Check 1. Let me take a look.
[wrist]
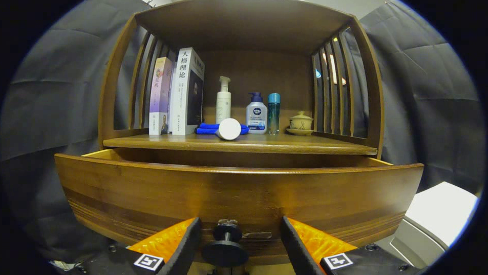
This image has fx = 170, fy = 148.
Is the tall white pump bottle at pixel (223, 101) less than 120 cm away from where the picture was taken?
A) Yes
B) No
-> A
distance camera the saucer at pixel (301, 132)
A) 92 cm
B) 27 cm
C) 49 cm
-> C
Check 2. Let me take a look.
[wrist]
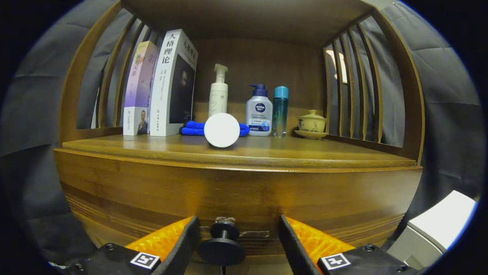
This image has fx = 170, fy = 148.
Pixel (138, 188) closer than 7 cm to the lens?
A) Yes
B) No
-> B
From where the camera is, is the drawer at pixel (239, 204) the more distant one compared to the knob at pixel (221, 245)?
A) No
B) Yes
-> B
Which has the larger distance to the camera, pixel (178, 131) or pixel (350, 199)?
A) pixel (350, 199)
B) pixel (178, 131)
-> B
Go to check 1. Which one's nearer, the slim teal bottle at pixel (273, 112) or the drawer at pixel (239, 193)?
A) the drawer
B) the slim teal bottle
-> A
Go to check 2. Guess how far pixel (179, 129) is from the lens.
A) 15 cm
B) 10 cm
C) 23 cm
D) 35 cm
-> D
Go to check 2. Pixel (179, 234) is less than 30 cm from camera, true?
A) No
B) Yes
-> B
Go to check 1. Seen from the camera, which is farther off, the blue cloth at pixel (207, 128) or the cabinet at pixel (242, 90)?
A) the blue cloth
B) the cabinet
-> B
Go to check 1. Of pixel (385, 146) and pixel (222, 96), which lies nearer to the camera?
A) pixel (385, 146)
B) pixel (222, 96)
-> B
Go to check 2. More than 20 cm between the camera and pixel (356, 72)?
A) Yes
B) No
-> A
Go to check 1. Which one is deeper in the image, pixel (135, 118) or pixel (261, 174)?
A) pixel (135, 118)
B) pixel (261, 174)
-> A
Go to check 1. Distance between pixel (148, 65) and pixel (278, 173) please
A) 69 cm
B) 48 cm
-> B
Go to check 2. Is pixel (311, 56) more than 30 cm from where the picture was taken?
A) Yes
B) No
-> A
